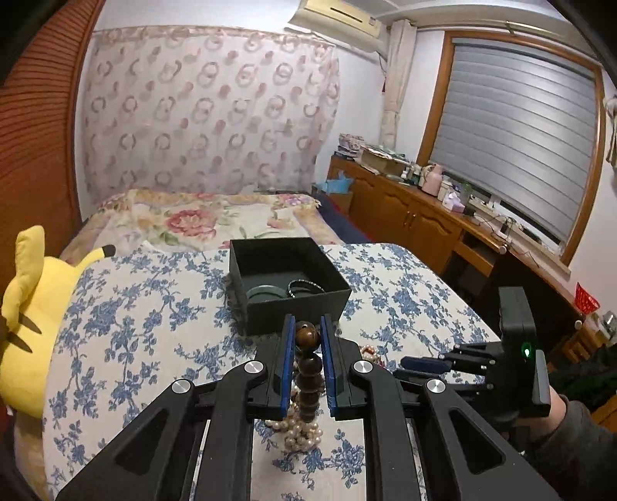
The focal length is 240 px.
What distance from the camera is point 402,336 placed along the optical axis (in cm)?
30.9

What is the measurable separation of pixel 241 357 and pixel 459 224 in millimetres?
1396

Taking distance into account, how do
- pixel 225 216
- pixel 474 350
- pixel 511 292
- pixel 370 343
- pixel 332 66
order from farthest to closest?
pixel 332 66 → pixel 225 216 → pixel 370 343 → pixel 474 350 → pixel 511 292

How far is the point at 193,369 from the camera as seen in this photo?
20.6 centimetres

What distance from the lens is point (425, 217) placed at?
1410 millimetres

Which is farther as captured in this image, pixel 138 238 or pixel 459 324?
pixel 138 238

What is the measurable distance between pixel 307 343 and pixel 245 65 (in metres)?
2.163

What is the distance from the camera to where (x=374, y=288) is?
39.4 cm

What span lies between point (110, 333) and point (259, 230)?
914 millimetres

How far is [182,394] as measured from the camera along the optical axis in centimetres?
6.0

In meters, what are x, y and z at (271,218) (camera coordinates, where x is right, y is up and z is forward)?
(-0.190, 0.226, 1.208)

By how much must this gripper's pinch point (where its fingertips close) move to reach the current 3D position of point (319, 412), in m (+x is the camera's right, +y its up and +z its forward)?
(0.011, -0.112, 0.068)

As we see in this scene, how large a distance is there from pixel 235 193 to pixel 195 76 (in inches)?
45.50

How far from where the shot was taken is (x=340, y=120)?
6.705 feet

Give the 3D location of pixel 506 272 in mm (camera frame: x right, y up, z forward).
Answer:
(709, -36, 630)

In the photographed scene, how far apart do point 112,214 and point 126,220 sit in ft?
0.369

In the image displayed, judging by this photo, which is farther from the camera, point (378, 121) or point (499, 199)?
point (378, 121)

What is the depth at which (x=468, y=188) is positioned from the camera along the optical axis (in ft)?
4.570

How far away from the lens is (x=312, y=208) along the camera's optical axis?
139.9cm

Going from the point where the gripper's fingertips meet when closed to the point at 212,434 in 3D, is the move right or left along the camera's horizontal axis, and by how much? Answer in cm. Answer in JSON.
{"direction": "left", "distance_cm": 2.6}

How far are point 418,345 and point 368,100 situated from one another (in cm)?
253.4

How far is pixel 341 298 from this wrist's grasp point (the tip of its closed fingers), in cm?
16.0

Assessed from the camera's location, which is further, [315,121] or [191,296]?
[315,121]

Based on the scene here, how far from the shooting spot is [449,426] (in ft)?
0.151

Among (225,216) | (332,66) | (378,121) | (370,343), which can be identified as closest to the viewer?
(370,343)

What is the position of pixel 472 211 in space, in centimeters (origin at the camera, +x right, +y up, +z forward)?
(121.6, 37.4, 142.0)

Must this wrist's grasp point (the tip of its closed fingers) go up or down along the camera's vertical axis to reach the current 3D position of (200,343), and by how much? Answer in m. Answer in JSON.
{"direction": "down", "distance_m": 0.056}
